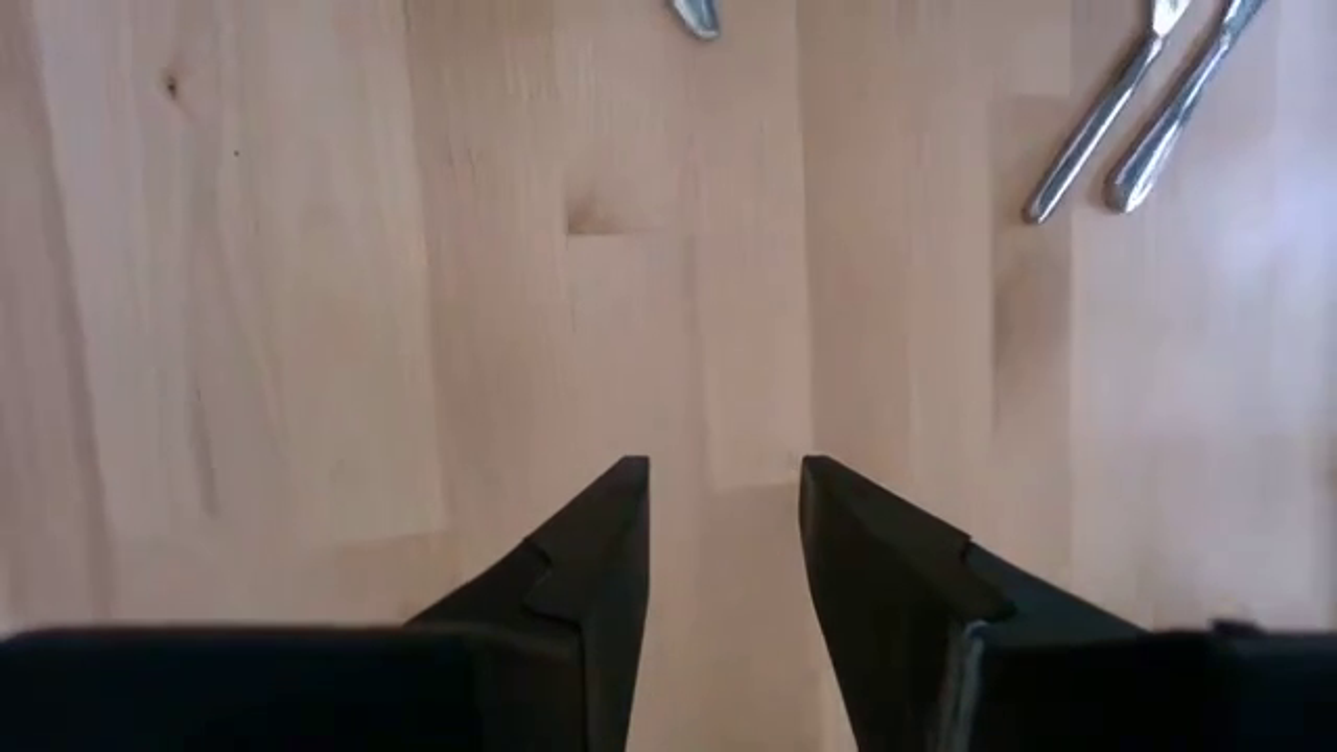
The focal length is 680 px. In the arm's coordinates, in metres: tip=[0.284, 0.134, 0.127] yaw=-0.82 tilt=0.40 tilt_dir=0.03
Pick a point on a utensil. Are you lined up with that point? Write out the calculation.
Utensil: at (1079, 147)
Where the gripper would land: (591, 404)
Gap right in the image ≈ 0.225 m
Gap up in the image ≈ 0.113 m
Image right, in the arm's axes = (cos(yaw), sin(yaw)) = (cos(-0.82), sin(-0.82)) = (0.682, -0.731)
Image up, in the arm's axes = (-sin(yaw), cos(yaw)) = (0.731, 0.682)
Move = gap right × image right + gap up × image up = 0.225 × (0.682, -0.731) + 0.113 × (0.731, 0.682) = (0.236, -0.087) m
New position = tip + move = (0.284, 0.134) + (0.236, -0.087) = (0.520, 0.047) m
Distance to move = √(0.236² + (-0.087)²) = 0.252 m
Lined up (within 0.02 m)? 0.252 ≥ 0.02, so no
